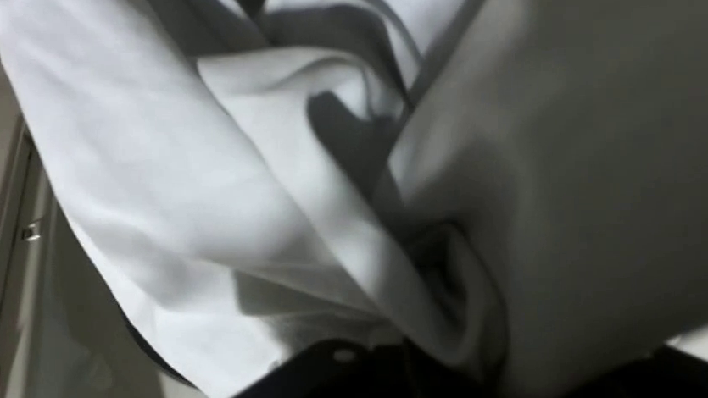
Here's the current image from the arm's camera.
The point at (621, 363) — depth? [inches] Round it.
5
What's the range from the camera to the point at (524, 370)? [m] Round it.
0.12
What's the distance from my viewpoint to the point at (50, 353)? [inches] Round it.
15
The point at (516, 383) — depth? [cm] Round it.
12
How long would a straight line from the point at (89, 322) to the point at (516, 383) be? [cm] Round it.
39
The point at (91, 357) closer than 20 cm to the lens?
no
